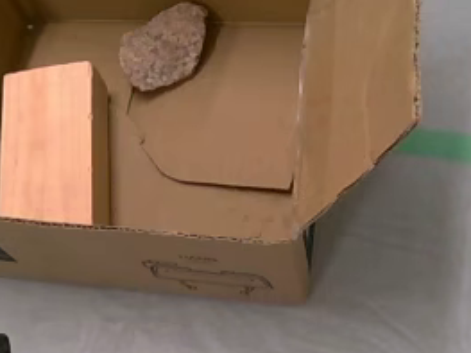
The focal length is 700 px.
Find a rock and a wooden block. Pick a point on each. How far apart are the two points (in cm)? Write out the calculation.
Rock: at (162, 52), depth ≈ 44.9 cm
Wooden block: at (54, 110), depth ≈ 42.2 cm
Offset in the image plane ≈ 7.6 cm
Depth offset = 44.9 - 42.2 = 2.7 cm
Distance = sqrt(offset in the image plane^2 + depth offset^2) = sqrt(7.6^2 + 2.7^2) = 8.1 cm
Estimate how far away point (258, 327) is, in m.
0.392
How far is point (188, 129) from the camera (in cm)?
44.3
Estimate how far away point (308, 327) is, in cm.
38.7
